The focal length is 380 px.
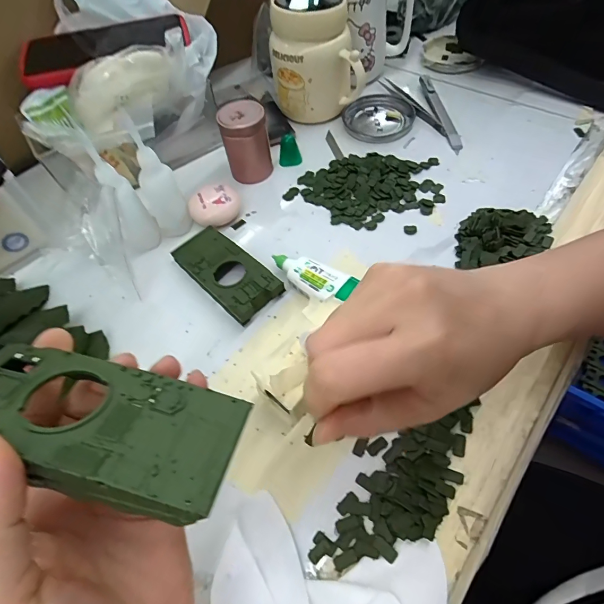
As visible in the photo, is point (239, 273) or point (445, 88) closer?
point (239, 273)

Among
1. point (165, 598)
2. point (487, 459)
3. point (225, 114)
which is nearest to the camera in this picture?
point (165, 598)

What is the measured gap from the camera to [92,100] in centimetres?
33.3

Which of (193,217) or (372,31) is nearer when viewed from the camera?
(193,217)

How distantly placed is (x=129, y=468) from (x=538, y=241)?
0.338 m

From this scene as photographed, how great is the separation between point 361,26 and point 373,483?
17.73 inches

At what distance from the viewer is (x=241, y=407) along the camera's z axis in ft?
0.490

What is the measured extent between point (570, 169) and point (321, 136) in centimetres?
25.2

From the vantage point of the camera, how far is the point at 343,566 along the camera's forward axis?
0.217 meters

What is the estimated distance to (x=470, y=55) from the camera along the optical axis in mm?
456

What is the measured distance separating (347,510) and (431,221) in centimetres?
25.0

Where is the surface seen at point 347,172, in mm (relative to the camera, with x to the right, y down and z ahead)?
(46, -130, 384)

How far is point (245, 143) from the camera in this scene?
360mm

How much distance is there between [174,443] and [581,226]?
361mm

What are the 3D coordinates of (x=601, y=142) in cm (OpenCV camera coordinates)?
(30.0, -16.0, 38.2)

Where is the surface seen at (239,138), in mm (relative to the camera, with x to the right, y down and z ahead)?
(-58, -153, 356)

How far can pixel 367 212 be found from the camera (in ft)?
1.181

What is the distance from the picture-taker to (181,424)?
0.138 meters

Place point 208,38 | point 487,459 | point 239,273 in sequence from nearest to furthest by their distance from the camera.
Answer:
point 487,459
point 239,273
point 208,38

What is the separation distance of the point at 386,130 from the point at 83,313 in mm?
364

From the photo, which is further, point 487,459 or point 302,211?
point 302,211

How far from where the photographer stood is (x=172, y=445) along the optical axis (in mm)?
131

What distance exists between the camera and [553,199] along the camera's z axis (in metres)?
0.352
